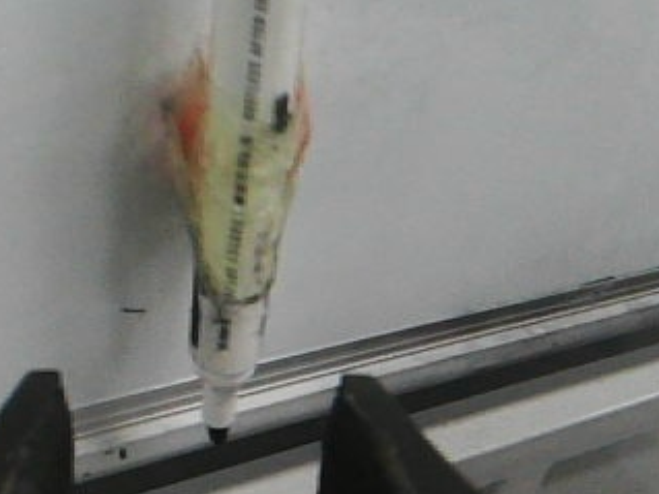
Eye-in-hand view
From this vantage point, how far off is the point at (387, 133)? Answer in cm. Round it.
21 centimetres
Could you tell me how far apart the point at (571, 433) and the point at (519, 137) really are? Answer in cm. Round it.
13 centimetres
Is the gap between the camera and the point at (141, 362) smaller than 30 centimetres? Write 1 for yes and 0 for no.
1
